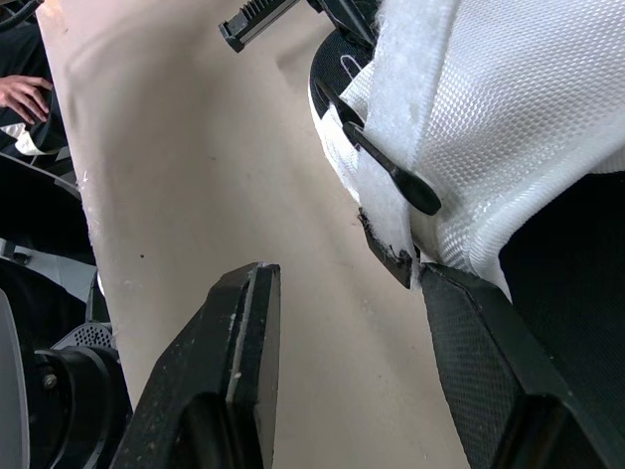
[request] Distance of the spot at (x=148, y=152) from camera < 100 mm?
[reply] no
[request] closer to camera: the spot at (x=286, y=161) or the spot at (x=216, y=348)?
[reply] The nearer to the camera, of the spot at (x=286, y=161) and the spot at (x=216, y=348), is the spot at (x=216, y=348).
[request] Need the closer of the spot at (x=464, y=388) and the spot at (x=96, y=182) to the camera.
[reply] Between the spot at (x=96, y=182) and the spot at (x=464, y=388), the nearer to the camera turns out to be the spot at (x=464, y=388).
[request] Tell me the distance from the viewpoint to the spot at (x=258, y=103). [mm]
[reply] In camera coordinates, the spot at (x=258, y=103) has a depth of 197 mm.
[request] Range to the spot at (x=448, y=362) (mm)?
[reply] Measured from the camera, the spot at (x=448, y=362) is 83 mm away.
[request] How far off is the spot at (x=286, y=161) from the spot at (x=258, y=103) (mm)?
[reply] The straight-line distance between the spot at (x=258, y=103) and the spot at (x=286, y=161) is 40 mm.
